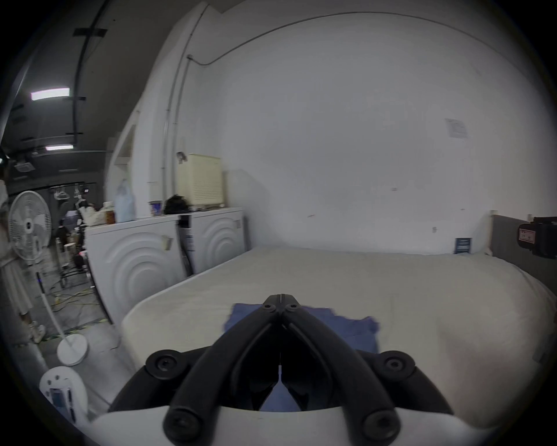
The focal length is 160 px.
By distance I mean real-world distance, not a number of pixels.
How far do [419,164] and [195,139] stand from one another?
239.9 centimetres

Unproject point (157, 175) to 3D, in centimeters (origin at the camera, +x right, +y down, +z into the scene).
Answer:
(-134.3, -53.5, 146.2)

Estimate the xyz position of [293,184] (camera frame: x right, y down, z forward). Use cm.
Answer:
(12.2, -32.0, 133.9)

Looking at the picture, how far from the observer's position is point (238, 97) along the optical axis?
1.453 metres

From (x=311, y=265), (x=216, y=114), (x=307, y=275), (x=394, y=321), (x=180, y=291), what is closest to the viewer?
(x=394, y=321)

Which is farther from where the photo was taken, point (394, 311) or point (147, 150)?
point (147, 150)

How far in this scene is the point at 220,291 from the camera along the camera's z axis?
66.3 cm

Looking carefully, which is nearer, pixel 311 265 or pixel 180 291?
pixel 180 291

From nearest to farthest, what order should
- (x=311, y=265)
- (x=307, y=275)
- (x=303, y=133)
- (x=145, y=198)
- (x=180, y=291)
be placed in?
(x=180, y=291), (x=307, y=275), (x=311, y=265), (x=303, y=133), (x=145, y=198)

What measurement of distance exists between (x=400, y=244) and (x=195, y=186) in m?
1.679

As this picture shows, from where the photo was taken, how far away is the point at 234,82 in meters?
1.441

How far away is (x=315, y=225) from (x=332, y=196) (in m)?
0.271

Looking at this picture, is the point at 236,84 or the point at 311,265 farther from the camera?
the point at 236,84

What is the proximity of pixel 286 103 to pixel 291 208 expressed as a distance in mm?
966

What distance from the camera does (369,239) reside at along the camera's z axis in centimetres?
110.8

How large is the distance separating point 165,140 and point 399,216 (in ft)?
7.915

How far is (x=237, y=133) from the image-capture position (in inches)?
59.97

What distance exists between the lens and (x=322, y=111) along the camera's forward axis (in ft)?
3.680

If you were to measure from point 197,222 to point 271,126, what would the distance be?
3.471 feet

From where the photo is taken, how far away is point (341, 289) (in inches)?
25.05

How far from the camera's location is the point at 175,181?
165.9cm

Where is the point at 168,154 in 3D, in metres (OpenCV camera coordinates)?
(-1.283, -0.799, 1.540)

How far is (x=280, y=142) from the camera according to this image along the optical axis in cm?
133.2
